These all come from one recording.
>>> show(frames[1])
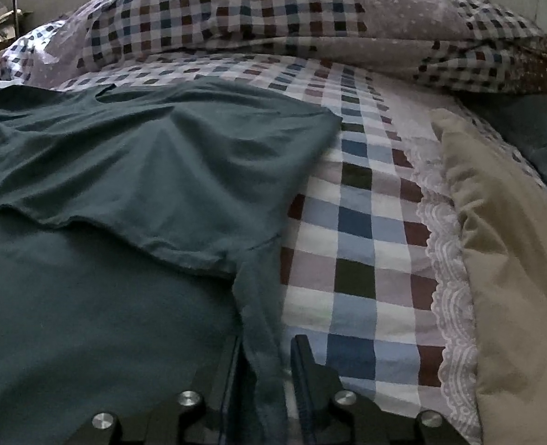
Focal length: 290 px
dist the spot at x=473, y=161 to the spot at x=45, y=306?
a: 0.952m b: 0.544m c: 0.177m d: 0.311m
d
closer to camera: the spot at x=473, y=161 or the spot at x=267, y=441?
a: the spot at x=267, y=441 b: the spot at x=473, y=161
a
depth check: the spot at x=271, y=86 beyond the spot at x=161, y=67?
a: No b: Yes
a
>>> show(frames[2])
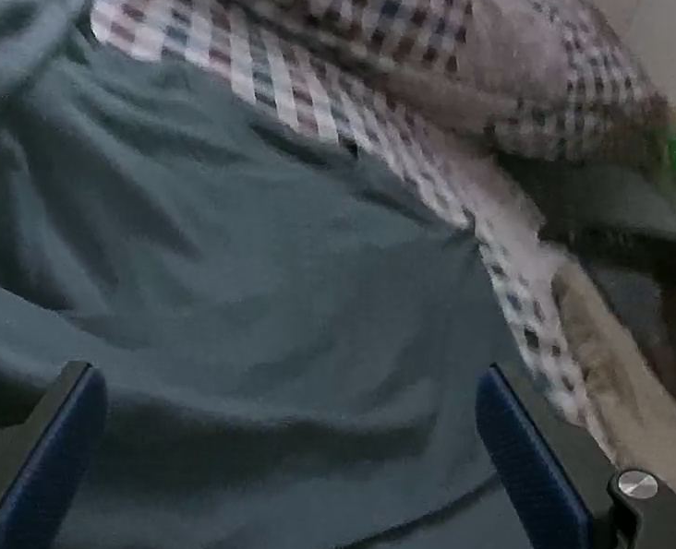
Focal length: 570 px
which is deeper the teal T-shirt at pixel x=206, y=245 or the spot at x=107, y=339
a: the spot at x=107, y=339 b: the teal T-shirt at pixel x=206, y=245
b
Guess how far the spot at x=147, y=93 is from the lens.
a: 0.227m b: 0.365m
b
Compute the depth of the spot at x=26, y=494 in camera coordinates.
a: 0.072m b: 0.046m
a
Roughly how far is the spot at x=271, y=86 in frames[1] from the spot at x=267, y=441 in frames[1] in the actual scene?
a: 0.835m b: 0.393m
b
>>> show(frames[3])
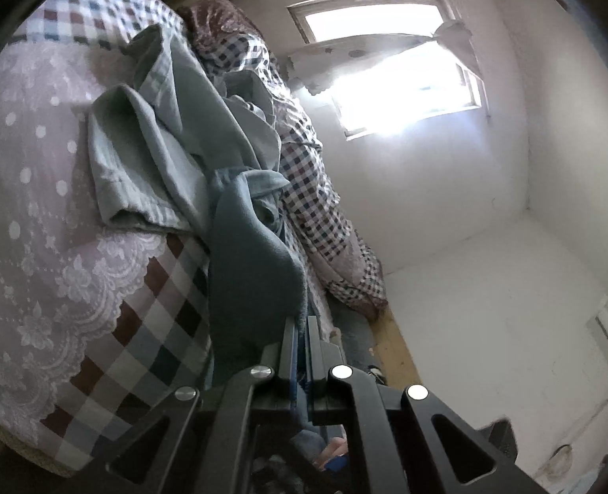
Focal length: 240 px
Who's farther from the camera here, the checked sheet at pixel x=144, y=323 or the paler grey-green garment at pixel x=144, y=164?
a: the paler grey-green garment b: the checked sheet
a
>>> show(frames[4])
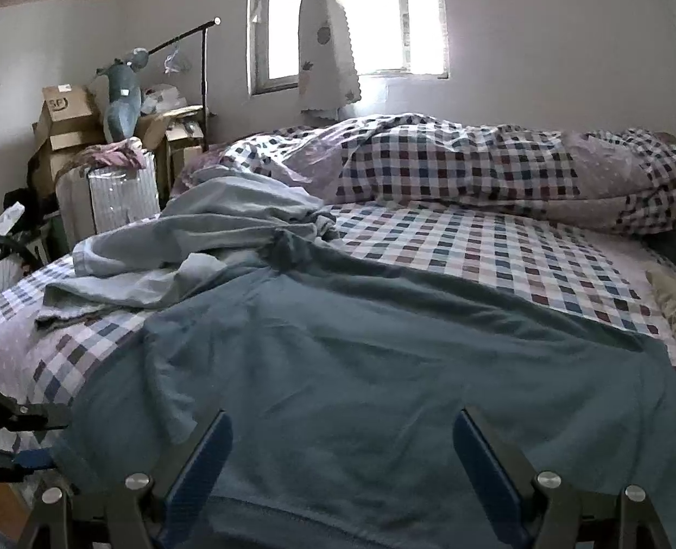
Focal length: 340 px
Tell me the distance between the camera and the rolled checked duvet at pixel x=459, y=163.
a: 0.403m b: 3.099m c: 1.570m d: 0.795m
d
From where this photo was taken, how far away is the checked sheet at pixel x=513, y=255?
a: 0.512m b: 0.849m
a
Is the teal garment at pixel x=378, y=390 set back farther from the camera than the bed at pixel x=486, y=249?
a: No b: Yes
a
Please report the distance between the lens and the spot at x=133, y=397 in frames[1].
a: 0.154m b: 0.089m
b
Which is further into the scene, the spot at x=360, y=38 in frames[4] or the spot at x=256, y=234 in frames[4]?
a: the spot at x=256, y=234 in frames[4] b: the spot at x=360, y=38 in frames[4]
b
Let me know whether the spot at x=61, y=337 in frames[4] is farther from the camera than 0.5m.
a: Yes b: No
b
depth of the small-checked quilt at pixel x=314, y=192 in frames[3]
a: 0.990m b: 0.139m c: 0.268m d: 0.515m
a
